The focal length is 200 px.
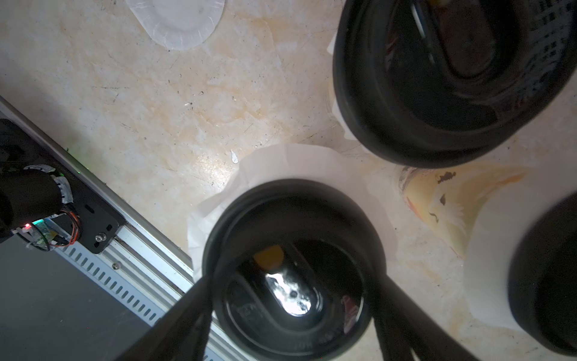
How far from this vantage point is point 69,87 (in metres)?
0.260

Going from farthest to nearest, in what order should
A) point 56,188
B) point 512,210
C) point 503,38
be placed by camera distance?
point 56,188 > point 512,210 > point 503,38

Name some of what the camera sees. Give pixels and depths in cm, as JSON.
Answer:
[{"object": "black lid", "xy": [293, 265], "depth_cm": 8.6}]

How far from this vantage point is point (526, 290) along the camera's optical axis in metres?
0.094

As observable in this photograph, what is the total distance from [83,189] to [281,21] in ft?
1.093

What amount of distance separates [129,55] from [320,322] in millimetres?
331

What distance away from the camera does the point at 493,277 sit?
0.103 metres

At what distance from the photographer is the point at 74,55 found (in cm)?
25.1

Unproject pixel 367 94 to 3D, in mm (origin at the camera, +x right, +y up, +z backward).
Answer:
(29, 30, -78)

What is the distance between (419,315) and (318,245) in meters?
0.039

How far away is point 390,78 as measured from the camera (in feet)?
0.236

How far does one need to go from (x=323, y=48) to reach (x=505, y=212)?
8.62 inches

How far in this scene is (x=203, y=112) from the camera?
259mm

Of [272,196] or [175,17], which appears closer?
[272,196]

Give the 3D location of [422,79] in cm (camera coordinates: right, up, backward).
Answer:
(4.7, 3.2, -7.2)

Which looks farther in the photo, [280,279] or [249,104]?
[249,104]

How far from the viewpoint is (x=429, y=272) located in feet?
0.960

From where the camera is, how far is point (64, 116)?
0.268 metres
